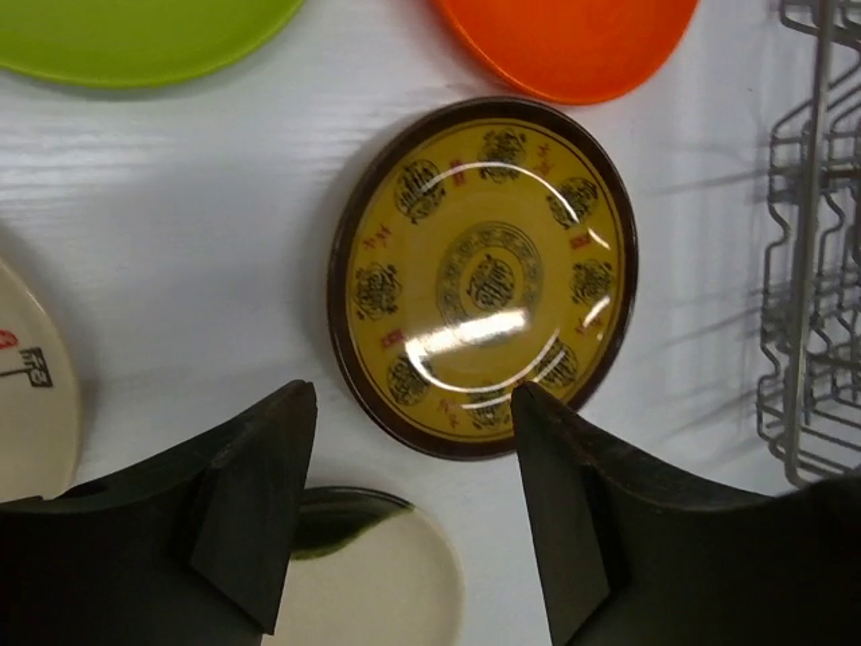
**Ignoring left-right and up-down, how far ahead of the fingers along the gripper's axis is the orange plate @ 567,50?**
about 14.7 cm

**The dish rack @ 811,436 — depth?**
about 38.9 cm

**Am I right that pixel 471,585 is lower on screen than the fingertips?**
yes

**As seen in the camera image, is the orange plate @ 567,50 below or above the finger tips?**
above

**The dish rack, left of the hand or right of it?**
right

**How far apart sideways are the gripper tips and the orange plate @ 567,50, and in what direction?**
right 6.2 cm

